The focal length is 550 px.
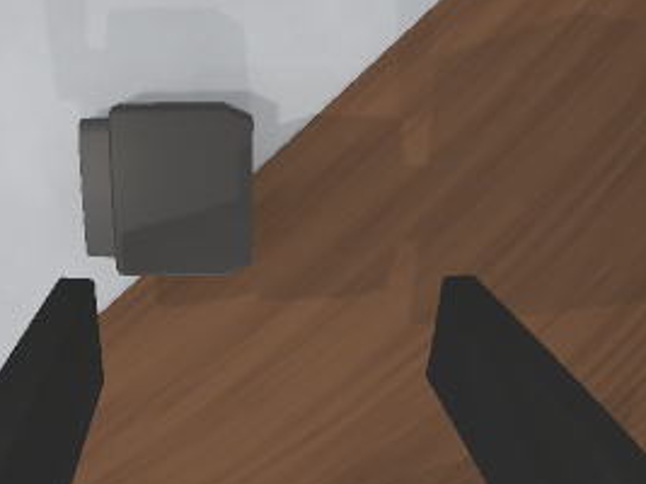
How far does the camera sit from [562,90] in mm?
129

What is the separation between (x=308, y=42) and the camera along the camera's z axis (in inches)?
4.53

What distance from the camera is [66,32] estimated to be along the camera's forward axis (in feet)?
0.344

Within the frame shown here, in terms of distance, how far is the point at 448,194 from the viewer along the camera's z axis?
13.3 cm

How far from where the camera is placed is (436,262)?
0.138 meters

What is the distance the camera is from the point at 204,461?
0.491ft

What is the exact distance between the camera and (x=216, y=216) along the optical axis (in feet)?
0.370

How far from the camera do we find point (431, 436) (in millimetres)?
159
